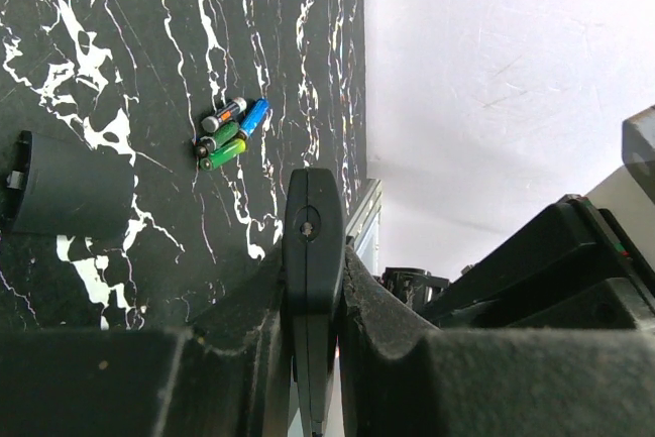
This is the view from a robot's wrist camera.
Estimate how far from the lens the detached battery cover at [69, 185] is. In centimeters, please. 17.9 centimeters
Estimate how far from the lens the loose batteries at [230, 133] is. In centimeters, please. 28.8 centimeters
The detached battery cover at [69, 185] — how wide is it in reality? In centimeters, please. 3.9 centimeters
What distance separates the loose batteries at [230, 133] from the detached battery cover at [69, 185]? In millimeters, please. 123 millimeters
